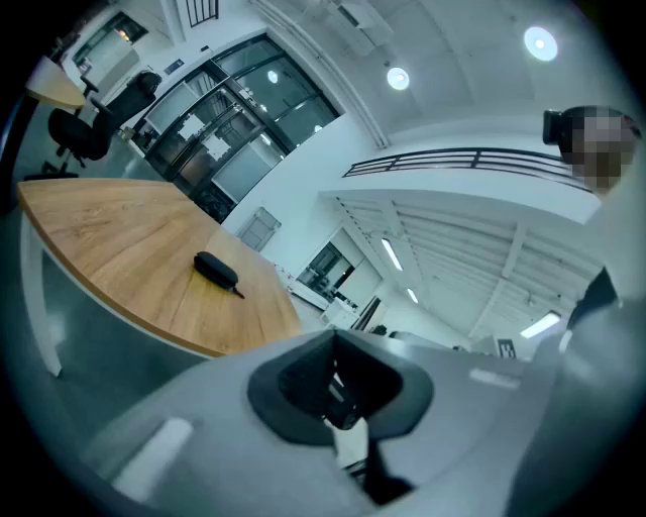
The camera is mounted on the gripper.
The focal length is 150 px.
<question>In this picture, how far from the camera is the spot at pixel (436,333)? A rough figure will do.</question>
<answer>~13 ft</answer>
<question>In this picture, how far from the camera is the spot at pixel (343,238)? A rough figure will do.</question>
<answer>~15 ft</answer>
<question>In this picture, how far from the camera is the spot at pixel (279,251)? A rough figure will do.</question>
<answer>~12 ft</answer>
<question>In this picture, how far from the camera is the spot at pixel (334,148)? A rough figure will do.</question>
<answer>~11 ft</answer>
